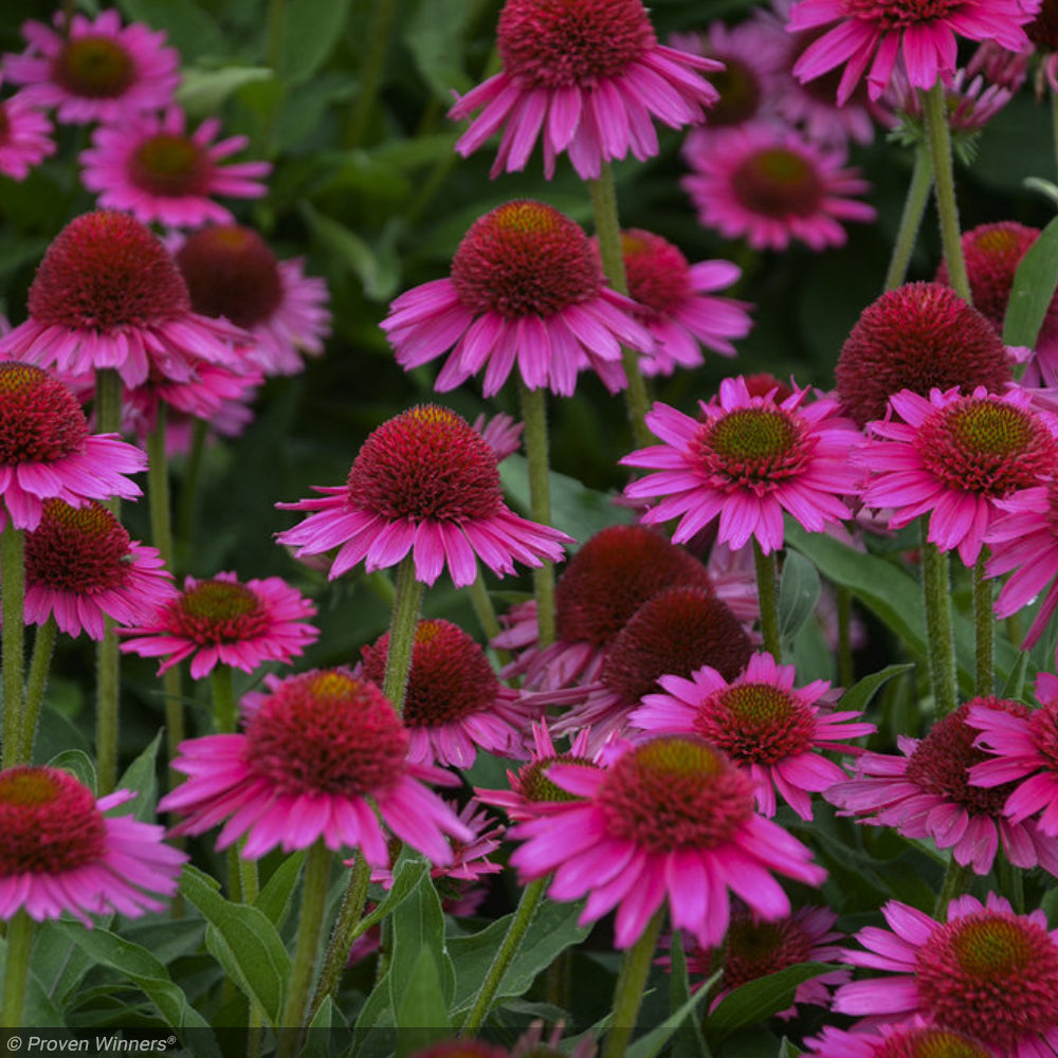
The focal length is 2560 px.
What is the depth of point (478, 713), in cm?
83.4
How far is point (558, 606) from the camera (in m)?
0.911
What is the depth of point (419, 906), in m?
0.733
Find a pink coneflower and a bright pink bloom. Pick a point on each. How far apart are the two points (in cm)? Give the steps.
Pink coneflower: pixel (661, 841), depth ≈ 61.0 cm
Bright pink bloom: pixel (315, 774), depth ≈ 61.8 cm
Gap in the image plane ≈ 8.4 cm
Depth gap = 61.8 - 61.0 = 0.8 cm
Straight-line distance = sqrt(gap in the image plane^2 + depth gap^2) = sqrt(8.4^2 + 0.8^2) = 8.4 cm
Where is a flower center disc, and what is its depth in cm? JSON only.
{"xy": [327, 736], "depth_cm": 62.0}
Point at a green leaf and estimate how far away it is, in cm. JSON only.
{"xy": [241, 943], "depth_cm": 71.8}
